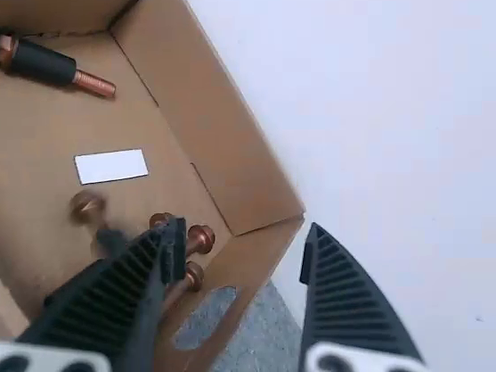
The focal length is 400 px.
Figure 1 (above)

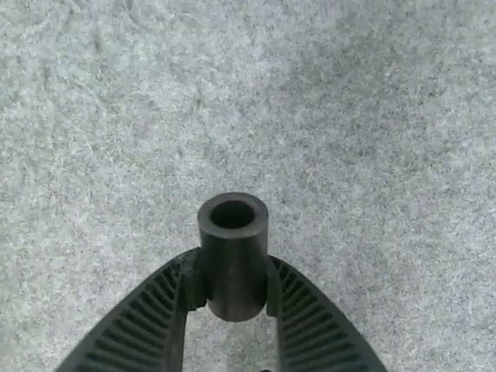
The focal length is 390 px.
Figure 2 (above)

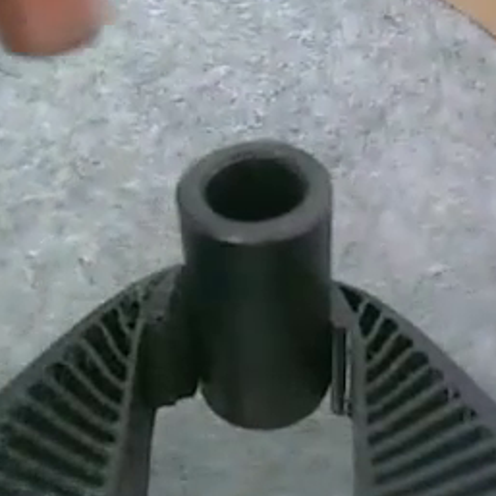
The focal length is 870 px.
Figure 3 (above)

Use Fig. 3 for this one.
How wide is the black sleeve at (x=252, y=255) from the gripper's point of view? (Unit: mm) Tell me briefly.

roughly 19 millimeters

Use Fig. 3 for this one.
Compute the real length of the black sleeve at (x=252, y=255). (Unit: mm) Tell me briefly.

Around 44 millimeters long.

